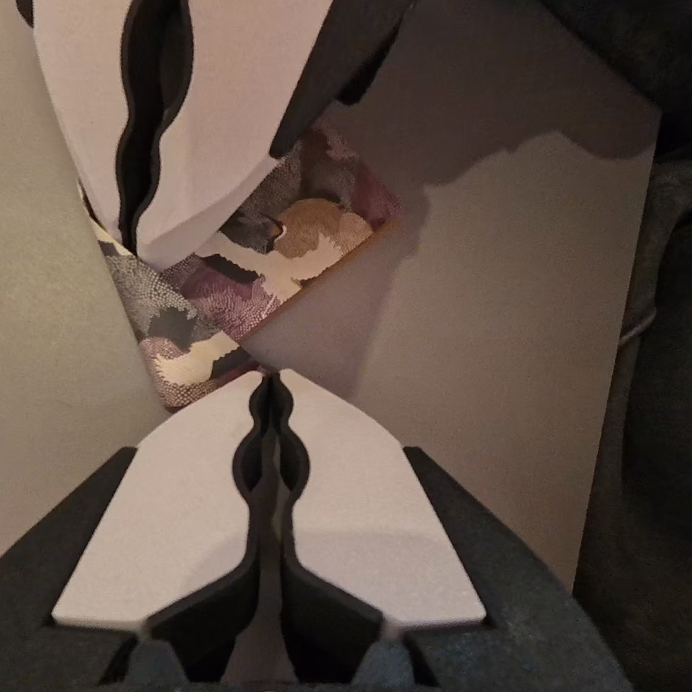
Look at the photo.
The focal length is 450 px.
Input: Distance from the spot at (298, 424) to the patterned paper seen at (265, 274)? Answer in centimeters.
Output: 6.9
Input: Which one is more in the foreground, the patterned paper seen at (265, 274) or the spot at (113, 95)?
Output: spot at (113, 95)
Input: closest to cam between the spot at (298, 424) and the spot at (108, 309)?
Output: spot at (298, 424)
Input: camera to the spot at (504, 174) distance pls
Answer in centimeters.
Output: 19.5
